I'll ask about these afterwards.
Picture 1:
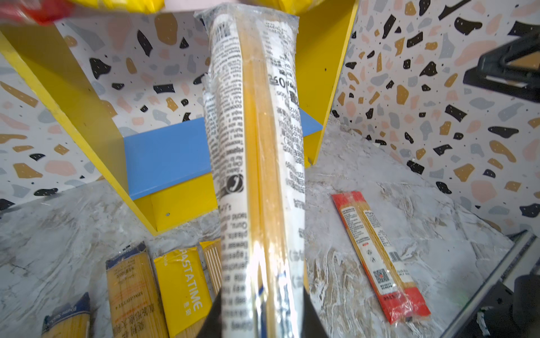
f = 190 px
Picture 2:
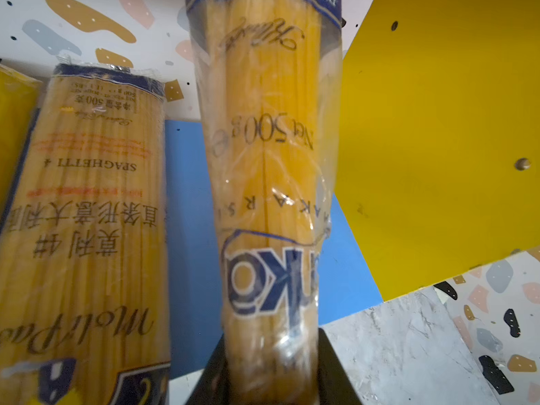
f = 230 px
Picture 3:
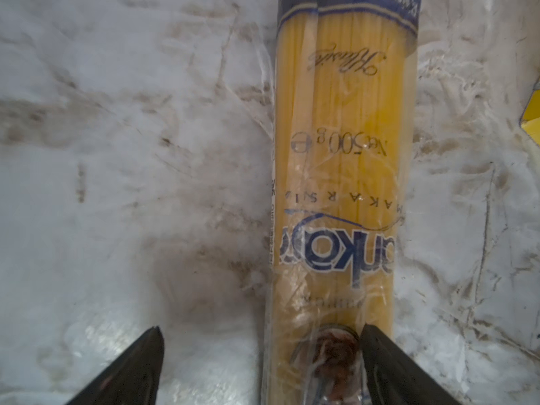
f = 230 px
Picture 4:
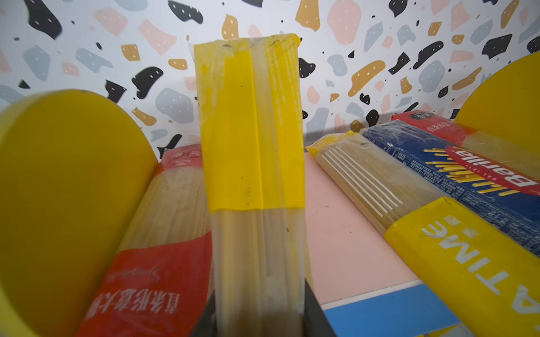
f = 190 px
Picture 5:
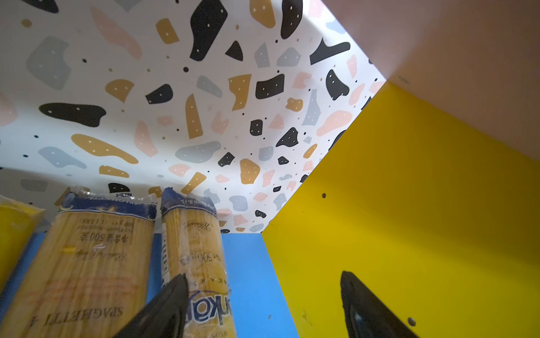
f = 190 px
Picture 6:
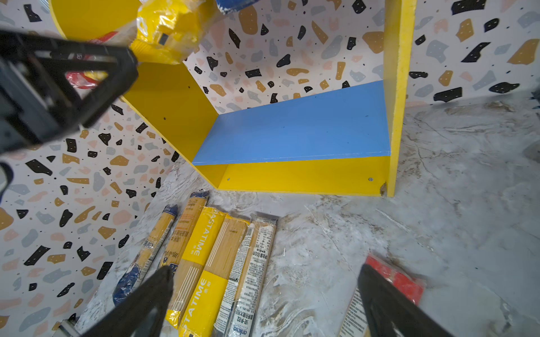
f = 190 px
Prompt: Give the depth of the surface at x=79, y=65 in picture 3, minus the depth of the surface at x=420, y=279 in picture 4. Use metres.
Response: -0.049m

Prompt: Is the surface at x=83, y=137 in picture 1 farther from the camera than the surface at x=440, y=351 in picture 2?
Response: no

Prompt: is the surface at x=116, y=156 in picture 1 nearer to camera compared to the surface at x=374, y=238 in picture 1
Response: yes

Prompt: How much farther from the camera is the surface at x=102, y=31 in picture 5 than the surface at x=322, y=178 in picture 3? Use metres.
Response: 0.062m

